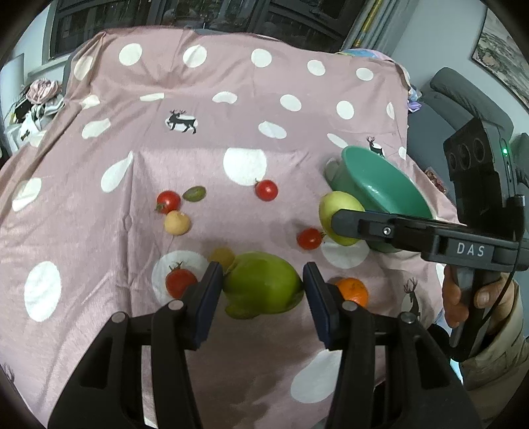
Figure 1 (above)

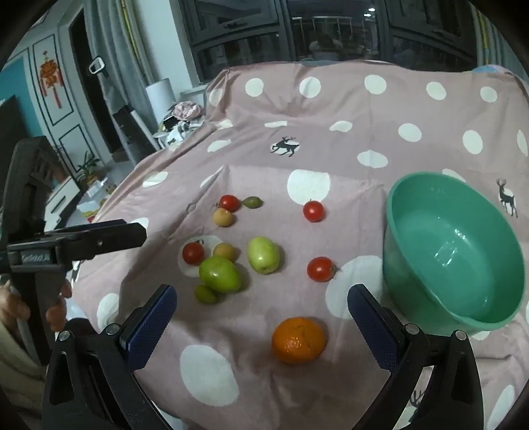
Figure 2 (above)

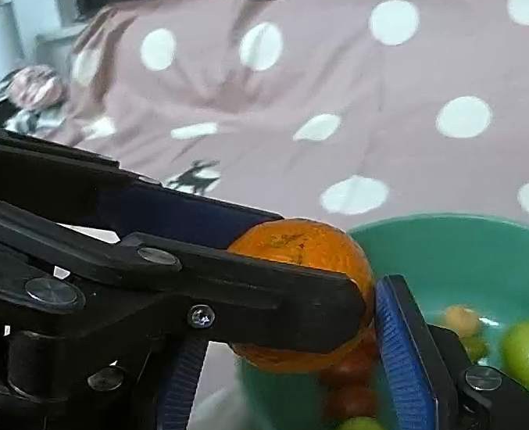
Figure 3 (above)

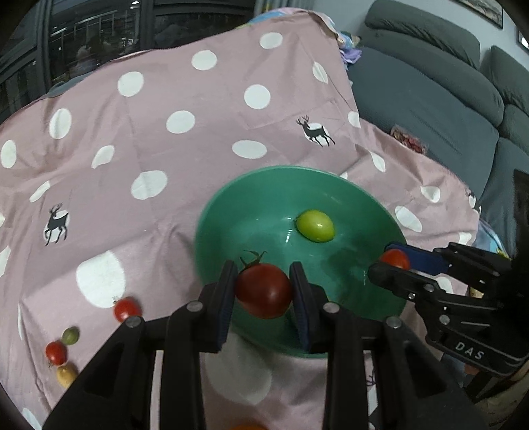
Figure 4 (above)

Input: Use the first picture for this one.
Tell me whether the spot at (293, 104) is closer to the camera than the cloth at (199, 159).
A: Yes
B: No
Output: B
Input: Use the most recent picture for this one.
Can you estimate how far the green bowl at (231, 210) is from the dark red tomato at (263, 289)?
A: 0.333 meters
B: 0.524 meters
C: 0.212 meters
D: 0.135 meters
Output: D
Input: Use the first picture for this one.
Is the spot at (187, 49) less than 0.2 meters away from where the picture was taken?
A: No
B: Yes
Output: A
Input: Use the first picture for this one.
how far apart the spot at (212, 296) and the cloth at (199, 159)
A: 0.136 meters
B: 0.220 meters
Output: B
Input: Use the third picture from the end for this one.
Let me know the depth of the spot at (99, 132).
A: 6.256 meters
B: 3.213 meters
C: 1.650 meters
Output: C
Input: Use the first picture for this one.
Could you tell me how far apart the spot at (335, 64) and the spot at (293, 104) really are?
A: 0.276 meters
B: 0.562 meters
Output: A
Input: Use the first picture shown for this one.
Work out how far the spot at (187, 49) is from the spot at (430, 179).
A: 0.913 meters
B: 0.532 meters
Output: A
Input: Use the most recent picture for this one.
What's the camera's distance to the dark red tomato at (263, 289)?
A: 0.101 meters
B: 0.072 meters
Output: A
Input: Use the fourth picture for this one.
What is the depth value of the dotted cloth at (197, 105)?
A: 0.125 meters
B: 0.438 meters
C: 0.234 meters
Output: B
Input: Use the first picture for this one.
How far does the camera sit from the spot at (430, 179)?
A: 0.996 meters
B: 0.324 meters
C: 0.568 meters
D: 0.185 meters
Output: C
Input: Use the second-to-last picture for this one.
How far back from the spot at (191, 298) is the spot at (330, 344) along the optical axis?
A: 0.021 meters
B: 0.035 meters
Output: A
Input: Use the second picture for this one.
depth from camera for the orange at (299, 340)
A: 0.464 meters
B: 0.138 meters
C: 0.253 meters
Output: B
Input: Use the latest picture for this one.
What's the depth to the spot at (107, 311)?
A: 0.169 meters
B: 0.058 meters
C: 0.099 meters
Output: A
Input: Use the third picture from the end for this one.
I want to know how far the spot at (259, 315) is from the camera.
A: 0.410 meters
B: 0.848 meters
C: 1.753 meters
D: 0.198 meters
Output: D
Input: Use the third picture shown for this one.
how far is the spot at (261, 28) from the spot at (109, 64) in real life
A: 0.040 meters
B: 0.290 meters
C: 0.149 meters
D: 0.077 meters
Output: B
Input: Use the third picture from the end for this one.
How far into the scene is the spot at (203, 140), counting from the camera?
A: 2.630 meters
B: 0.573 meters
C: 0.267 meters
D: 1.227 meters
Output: B
